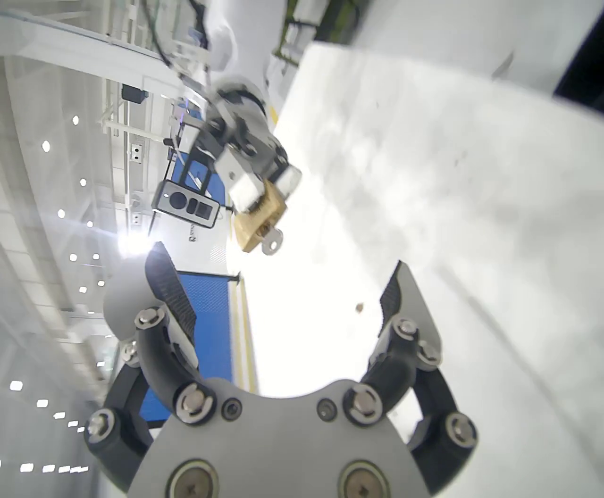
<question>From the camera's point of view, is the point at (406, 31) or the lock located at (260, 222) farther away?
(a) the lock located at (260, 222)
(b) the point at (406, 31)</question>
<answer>(b)</answer>
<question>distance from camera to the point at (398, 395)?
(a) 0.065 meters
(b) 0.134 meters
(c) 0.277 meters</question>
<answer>(a)</answer>
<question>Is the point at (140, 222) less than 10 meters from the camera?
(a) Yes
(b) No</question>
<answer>(a)</answer>
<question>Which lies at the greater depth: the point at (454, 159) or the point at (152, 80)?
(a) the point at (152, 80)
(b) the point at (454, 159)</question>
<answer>(a)</answer>
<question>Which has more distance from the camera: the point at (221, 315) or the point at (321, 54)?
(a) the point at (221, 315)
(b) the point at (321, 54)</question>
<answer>(a)</answer>
